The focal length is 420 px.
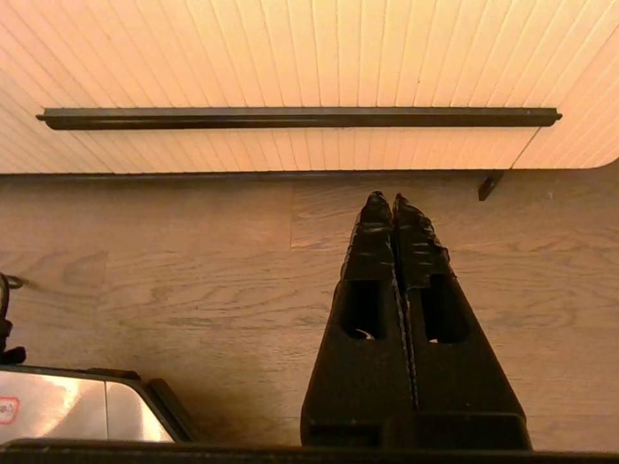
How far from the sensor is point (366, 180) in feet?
2.388

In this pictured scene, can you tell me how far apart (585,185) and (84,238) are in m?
0.883

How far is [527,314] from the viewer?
0.606 meters

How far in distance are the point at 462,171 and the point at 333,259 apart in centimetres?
27.1

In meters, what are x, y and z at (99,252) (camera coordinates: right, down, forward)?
(-0.362, 0.037, 0.759)

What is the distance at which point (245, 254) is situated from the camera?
0.705m

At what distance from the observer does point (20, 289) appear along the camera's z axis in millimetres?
756

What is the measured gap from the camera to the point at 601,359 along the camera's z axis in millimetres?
568

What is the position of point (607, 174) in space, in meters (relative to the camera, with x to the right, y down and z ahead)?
(0.520, -0.100, 0.672)

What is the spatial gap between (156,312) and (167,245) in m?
0.116

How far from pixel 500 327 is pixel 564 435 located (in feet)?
0.551

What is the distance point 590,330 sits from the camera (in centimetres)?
58.4

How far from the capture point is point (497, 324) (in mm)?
608

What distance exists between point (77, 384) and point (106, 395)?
0.031 meters

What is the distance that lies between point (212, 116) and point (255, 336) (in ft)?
1.151

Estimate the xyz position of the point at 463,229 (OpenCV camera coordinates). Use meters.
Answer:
(0.256, -0.004, 0.668)

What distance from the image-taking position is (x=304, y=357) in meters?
0.630

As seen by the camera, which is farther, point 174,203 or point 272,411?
point 174,203

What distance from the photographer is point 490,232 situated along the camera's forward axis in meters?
0.660

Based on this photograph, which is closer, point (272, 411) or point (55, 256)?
point (272, 411)
